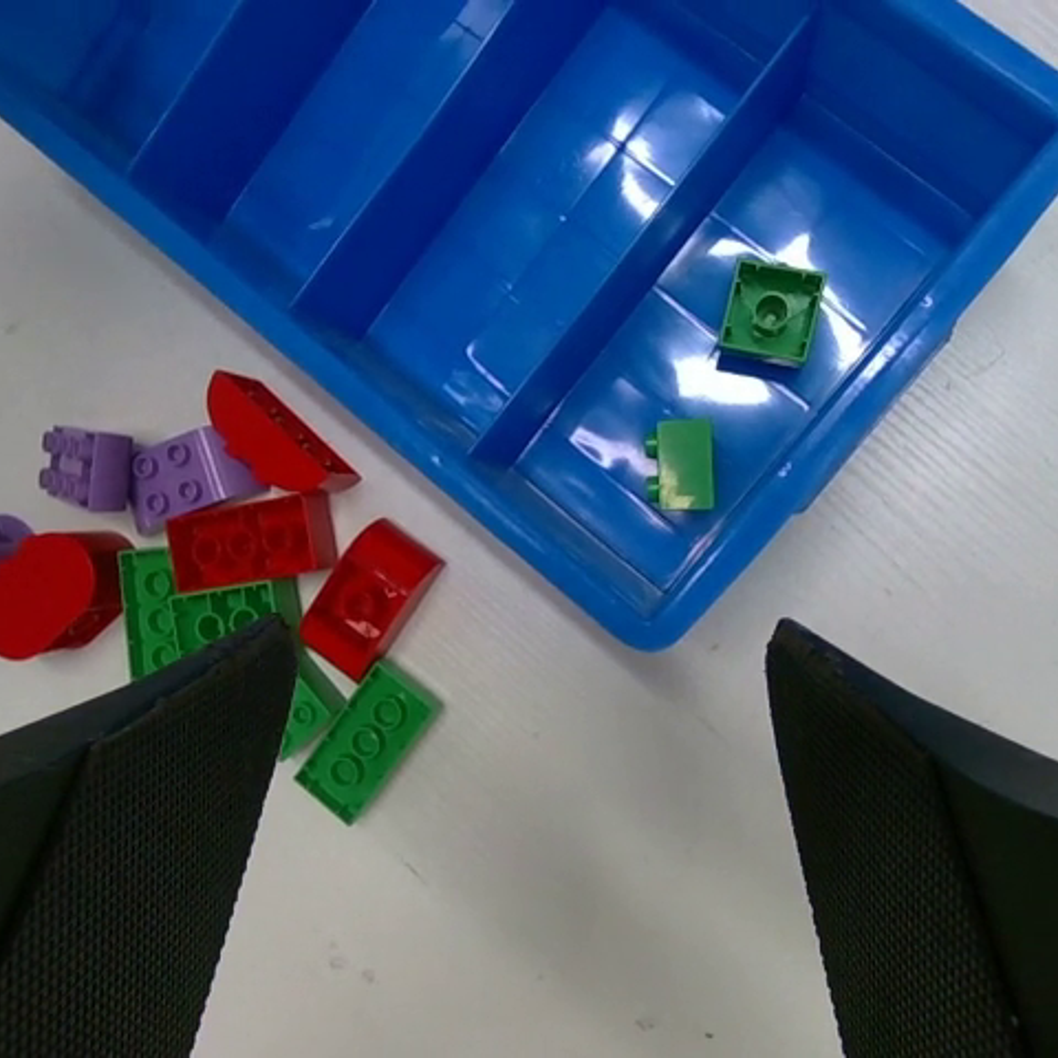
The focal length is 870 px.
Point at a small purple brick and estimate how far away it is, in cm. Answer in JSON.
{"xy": [184, 474], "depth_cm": 35.6}
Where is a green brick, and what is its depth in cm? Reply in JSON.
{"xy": [347, 772], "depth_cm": 36.0}
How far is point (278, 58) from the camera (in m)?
0.328
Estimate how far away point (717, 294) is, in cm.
32.8
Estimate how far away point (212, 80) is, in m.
0.309
